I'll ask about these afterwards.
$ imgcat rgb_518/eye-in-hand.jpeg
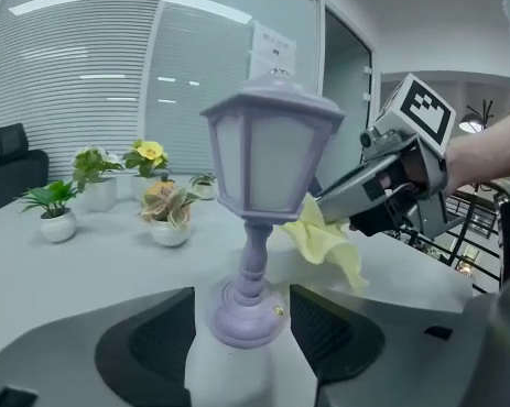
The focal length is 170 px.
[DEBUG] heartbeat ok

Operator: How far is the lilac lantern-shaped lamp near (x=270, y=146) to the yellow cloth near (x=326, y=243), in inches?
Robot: 4.6
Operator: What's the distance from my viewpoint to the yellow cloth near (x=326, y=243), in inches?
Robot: 5.8
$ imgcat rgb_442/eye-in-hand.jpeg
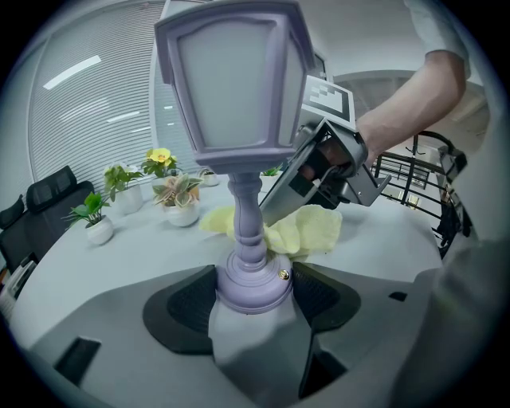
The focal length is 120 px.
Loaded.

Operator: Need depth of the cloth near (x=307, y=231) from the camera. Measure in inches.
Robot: 4.1
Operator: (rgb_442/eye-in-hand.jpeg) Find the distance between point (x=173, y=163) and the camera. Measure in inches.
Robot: 12.6
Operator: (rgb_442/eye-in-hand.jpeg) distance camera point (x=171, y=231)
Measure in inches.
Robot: 7.0
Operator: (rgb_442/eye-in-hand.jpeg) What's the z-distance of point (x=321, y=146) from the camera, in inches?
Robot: 4.0
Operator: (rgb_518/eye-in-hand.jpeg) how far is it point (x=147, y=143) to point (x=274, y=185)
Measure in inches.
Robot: 15.4
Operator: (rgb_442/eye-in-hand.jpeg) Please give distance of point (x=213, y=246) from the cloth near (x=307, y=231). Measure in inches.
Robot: 4.6
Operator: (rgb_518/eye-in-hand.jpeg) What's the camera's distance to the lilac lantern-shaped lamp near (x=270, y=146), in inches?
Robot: 2.6
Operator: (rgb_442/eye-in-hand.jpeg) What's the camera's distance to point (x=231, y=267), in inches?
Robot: 3.8
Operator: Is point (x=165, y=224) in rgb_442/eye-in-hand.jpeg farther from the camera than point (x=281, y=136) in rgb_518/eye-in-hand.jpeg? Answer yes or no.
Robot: yes
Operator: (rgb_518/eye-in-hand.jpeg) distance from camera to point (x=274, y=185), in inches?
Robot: 3.0
